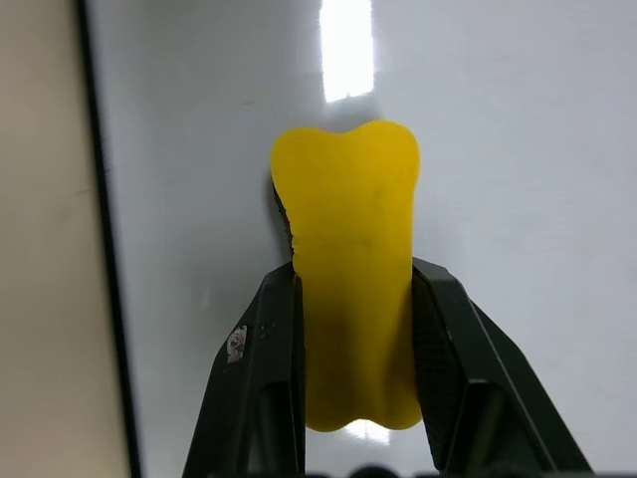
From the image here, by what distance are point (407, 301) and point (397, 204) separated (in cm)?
2.1

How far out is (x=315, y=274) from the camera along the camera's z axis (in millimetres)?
83

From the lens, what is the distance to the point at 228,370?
0.064m

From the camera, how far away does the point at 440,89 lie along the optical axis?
10.8 centimetres

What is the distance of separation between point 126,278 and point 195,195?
30 mm

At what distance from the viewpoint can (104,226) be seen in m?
0.106

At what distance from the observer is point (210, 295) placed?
11.0cm

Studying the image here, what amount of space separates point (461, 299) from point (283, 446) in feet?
0.137

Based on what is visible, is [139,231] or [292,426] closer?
[292,426]

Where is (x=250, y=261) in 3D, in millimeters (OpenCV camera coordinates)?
(-17, 6, 109)

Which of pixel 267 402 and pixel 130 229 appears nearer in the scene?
pixel 267 402

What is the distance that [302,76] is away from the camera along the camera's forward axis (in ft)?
0.342

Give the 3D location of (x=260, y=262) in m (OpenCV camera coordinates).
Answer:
(-0.015, 0.007, 0.109)

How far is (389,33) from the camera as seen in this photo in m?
0.104

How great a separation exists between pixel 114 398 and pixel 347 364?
0.236 feet

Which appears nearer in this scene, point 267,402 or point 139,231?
point 267,402

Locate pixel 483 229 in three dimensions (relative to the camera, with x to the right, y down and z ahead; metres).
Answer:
(0.049, -0.003, 0.112)

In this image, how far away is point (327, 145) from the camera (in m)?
0.084

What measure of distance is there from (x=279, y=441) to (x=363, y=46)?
96 mm

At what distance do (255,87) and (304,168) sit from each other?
0.112ft

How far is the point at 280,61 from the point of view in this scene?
103 millimetres
